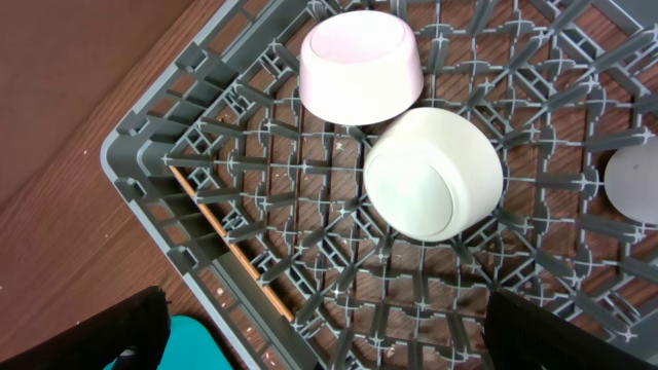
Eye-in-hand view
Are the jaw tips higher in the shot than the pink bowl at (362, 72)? no
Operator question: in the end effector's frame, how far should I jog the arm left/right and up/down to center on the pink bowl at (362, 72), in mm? 27 millimeters to the right / 42 millimeters up
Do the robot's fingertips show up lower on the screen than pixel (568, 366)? no
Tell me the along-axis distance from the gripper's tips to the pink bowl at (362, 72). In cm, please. approx. 20.5 centimeters
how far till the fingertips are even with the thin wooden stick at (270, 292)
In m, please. approx. 0.227 meters
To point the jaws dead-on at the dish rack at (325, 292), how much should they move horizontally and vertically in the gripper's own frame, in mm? 2 millimeters to the left / 205 millimeters down
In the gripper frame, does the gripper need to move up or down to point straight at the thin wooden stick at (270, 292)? down
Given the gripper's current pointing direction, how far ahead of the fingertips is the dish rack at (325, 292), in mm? approx. 229 millimeters
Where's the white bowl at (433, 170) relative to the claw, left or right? right
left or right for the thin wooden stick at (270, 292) left
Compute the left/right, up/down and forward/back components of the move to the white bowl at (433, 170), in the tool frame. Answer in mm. 79 millimeters to the right / 23 millimeters down / 159 millimeters forward
